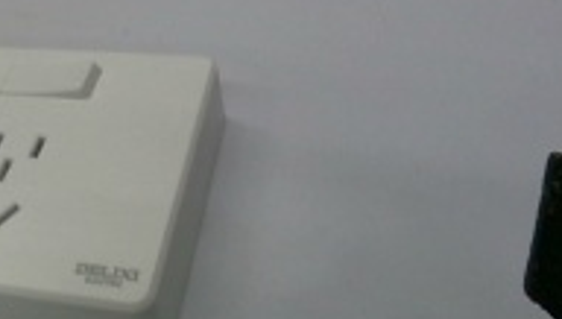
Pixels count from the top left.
> please estimate depth for point (x=264, y=317)
Answer in millimeters. Digits only.
162
> For this image, is the spot at (x=77, y=171) less than 92 millimeters away from the camera? (yes/no)
no
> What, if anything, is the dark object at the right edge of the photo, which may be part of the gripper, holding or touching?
The dark object does not appear to be holding anything in view.
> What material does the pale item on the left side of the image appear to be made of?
It appears to be made of hard, smooth plastic.
> Does point (x=560, y=253) lie farther from the camera than point (x=194, y=194)? (yes/no)
no
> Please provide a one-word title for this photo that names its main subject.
Socket
